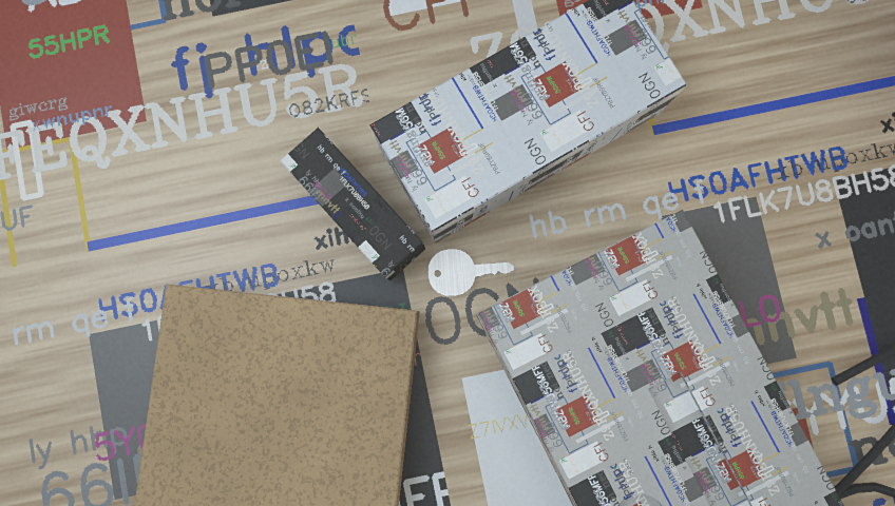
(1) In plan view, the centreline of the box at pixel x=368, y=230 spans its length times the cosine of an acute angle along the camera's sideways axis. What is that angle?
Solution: 48 degrees
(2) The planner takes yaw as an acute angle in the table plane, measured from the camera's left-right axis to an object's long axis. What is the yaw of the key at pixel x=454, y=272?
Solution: 25 degrees
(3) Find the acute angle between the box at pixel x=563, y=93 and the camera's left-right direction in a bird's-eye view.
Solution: 30 degrees
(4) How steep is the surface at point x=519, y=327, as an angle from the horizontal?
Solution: 0 degrees
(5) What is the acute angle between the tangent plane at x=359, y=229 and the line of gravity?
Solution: 90 degrees
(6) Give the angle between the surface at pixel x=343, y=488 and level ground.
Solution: 0 degrees
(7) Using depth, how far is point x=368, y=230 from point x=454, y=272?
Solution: 2 inches
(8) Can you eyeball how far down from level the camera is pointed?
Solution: 84 degrees
